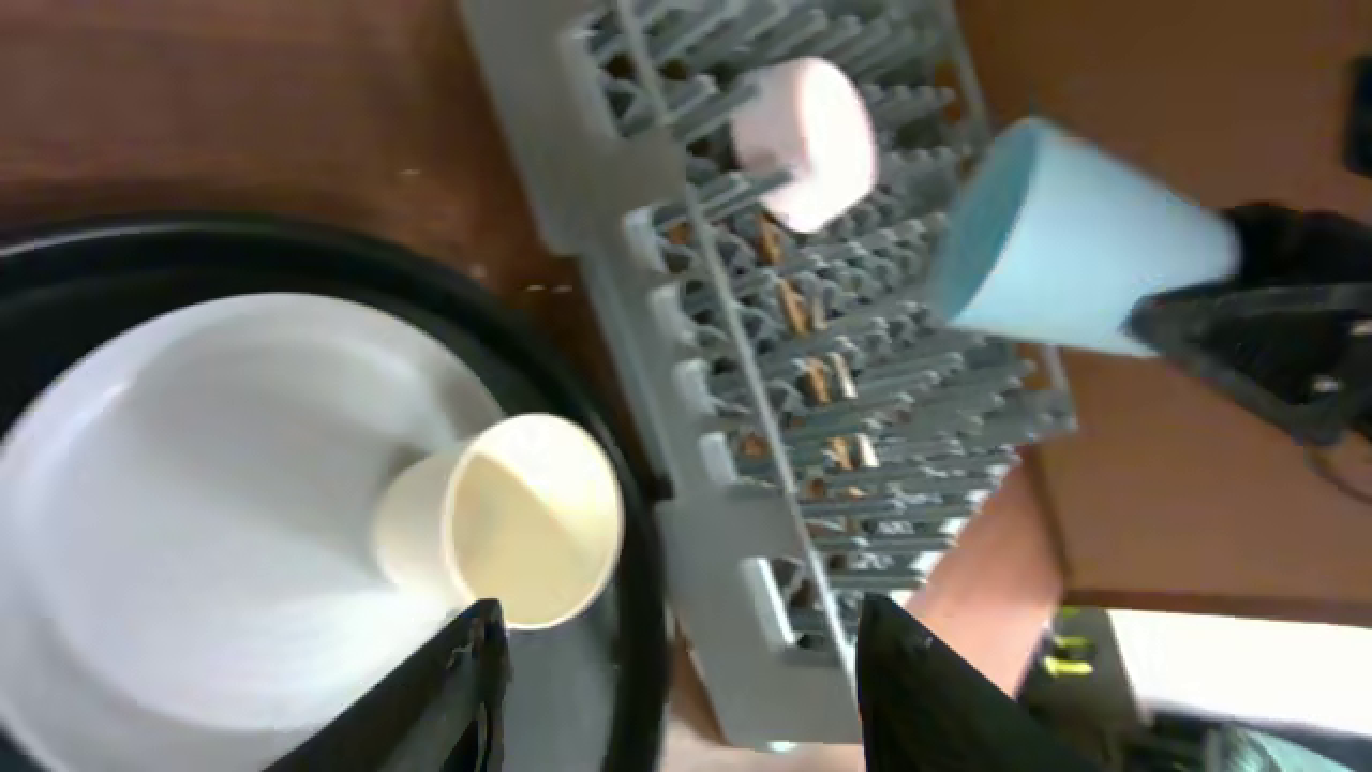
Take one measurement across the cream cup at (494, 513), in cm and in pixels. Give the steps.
Physical span ≈ 7.3 cm
Edge pixels: (459, 443), (551, 627)
Apparent span = √((551 − 459)² + (627 − 443)²) = 206 px
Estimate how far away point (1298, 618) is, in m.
0.77
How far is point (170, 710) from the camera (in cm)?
23.5
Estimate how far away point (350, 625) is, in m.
0.28
